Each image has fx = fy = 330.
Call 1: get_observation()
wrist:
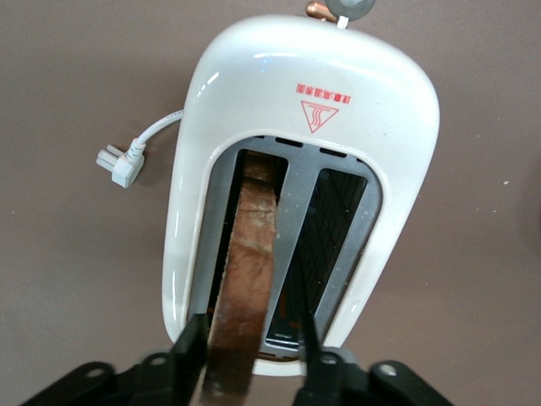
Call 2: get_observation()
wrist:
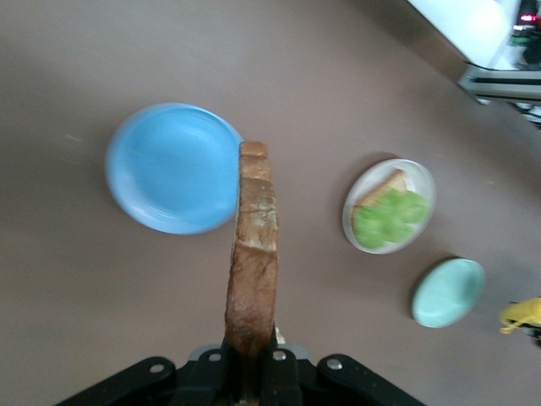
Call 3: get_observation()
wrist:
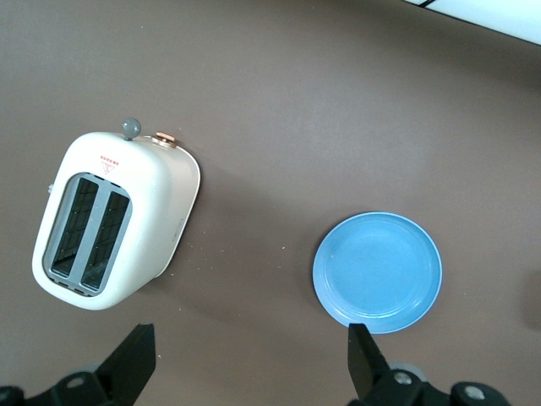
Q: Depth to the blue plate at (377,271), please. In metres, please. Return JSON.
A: {"result_m": 0.534}
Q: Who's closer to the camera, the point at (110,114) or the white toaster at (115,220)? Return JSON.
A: {"result": "white toaster at (115,220)"}
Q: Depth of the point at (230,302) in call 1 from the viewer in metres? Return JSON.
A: {"result_m": 0.110}
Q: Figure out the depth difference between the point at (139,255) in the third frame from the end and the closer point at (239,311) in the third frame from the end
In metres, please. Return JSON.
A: {"result_m": 0.270}
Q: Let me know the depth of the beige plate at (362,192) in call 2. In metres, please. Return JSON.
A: {"result_m": 0.629}
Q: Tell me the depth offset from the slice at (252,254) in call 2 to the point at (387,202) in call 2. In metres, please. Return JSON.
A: {"result_m": 0.513}
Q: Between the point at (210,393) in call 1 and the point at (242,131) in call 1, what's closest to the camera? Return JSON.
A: {"result": "point at (210,393) in call 1"}
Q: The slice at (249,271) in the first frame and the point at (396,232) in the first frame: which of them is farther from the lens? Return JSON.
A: {"result": "point at (396,232) in the first frame"}
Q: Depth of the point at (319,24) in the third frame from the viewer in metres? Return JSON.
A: {"result_m": 0.495}
